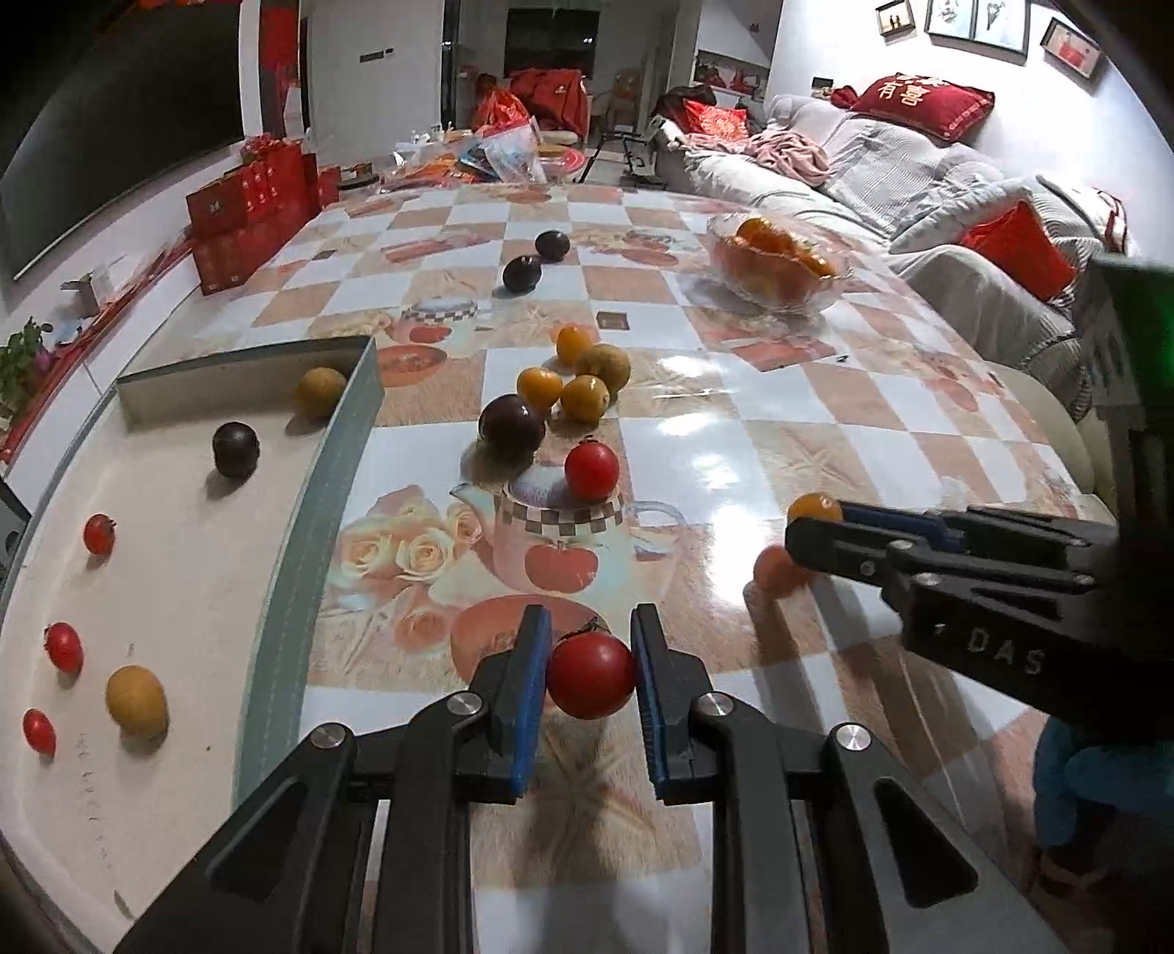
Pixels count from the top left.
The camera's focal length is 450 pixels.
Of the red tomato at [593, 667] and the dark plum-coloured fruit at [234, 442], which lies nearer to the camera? The red tomato
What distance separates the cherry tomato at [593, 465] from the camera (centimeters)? 17.3 cm
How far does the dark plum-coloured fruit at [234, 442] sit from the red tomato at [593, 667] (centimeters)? 17.9 cm
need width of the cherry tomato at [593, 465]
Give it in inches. 0.9 in
